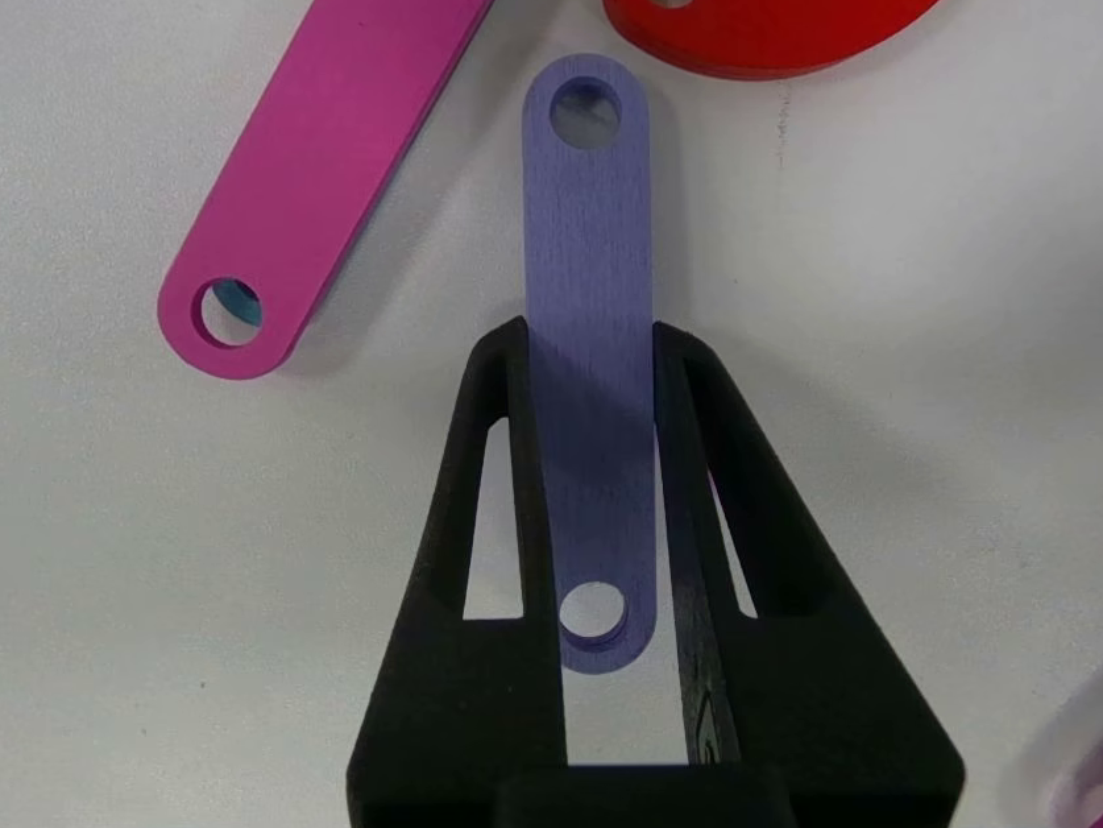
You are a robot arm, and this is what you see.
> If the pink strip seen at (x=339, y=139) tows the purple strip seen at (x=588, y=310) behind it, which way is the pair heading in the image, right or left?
Left
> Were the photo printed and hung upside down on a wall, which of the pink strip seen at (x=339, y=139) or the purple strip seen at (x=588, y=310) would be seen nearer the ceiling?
The purple strip
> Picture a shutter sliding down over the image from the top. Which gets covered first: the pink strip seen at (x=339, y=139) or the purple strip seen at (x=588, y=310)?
The pink strip
